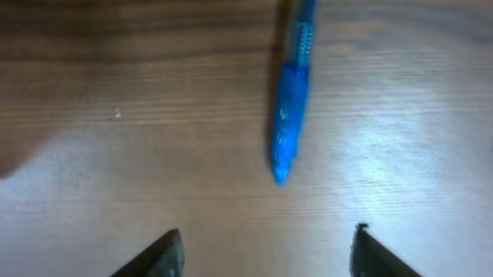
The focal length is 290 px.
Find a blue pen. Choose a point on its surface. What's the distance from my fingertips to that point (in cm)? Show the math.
Where the fingertips would meet: pixel (267, 244), depth: about 9.5 cm
Blue pen: pixel (295, 70), depth: about 10.7 cm
Ahead = object depth - fingertip depth = 10.7 - 9.5 = 1.2 cm
Right of the fingertips: about 1.0 cm
Down from the fingertips: about -5.9 cm
Total distance = sqrt(ahead^2 + right^2 + down^2) = sqrt(1.2^2 + 1.0^2 + (-5.9)^2) = 6.1 cm
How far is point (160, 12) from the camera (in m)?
0.103
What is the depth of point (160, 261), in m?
0.075
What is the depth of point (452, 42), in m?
0.109
